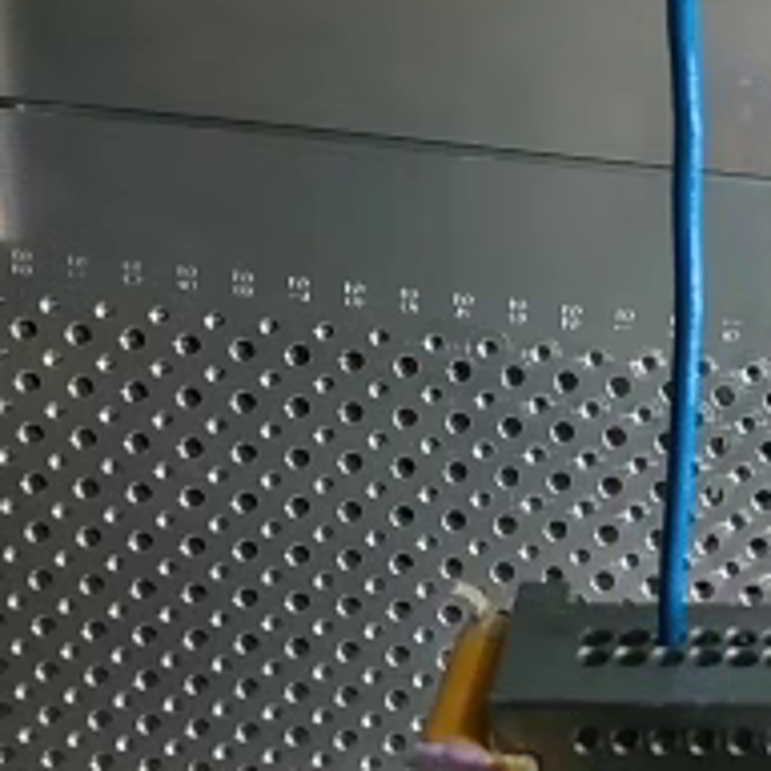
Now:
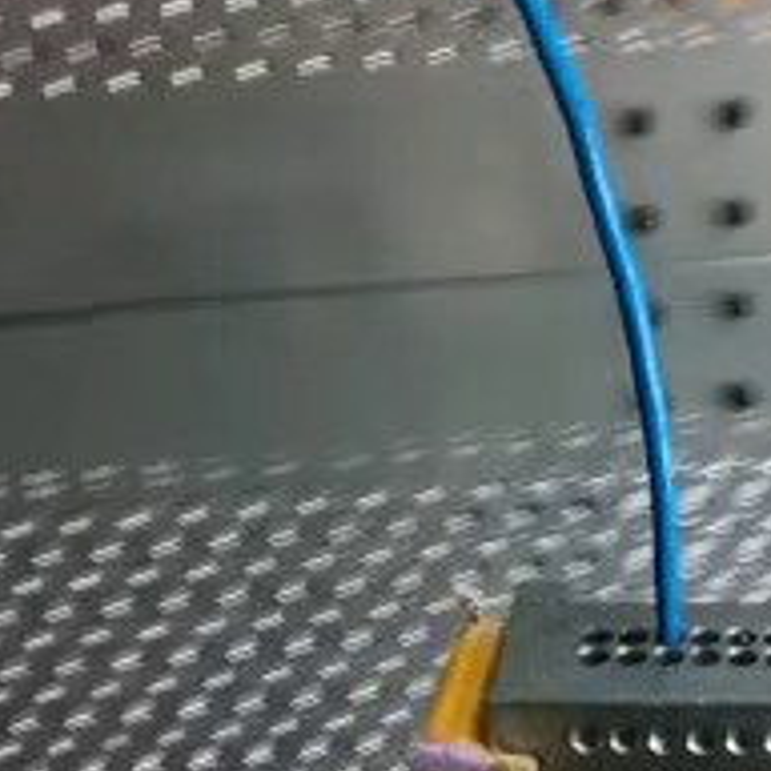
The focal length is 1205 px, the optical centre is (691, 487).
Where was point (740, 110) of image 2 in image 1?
out of view
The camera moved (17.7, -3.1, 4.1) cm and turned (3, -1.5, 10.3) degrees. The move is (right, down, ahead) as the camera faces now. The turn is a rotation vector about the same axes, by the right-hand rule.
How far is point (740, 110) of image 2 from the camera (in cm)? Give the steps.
Same point in image 1: out of view, so can't triangulate
Depth ≈ 38.6 cm
